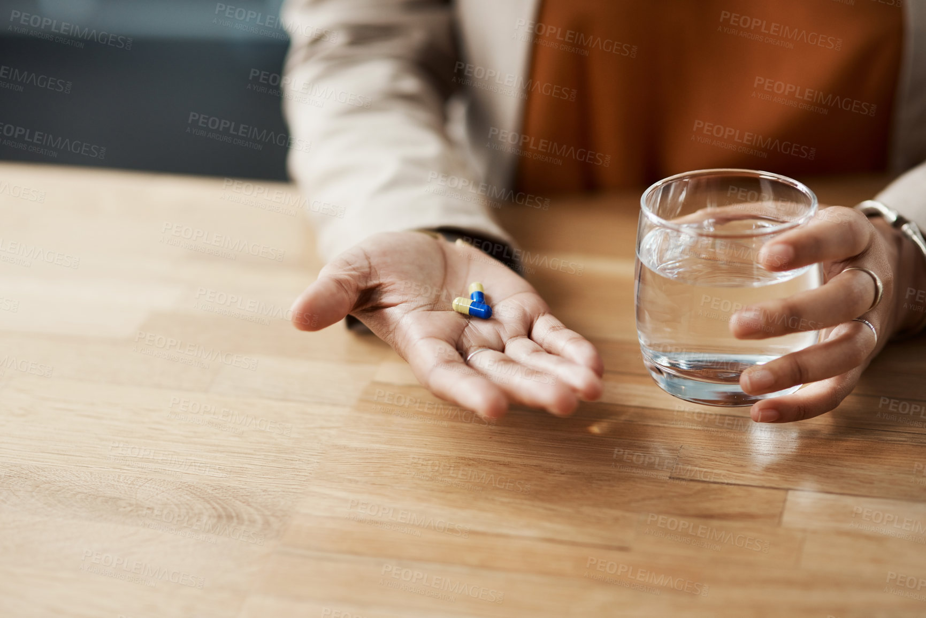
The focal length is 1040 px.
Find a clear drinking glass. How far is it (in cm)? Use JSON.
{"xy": [714, 277], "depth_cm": 41.7}
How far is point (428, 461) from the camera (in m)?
0.427
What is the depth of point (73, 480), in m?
0.423
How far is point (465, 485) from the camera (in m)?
0.414
